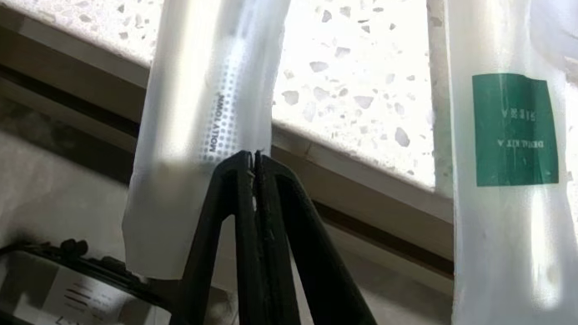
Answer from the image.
Camera distance of the surface at column 196, row 72 (cm)?
Answer: 13 cm
Find the depth of the surface at column 304, row 35. Answer in cm.
Answer: 16 cm
Has the surface at column 360, row 37 got more than 30 cm of space between it and the camera? Write 1 for yes and 0 for no.
Answer: 0
